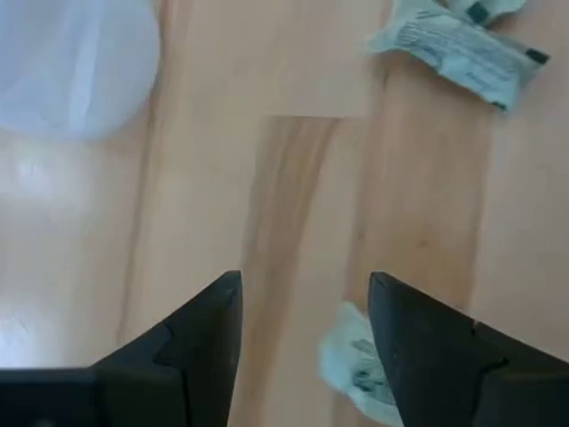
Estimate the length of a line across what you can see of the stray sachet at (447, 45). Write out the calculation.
True span ≈ 5.2 cm
Edges: (390, 20), (529, 81)
Apparent span = √((529 - 390)² + (81 - 20)²) = 152 px
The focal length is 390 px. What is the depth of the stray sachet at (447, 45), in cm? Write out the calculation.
Depth = focal length × true span / apparent span = 390 × 5.2 / 152 = 13.3 cm
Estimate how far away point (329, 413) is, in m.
0.146
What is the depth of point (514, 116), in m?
0.134
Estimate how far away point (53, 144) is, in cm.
19.8
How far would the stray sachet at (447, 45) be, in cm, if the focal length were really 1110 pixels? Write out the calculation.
Depth = focal length × true span / apparent span = 1110 × 5.2 / 152 = 38.0 cm
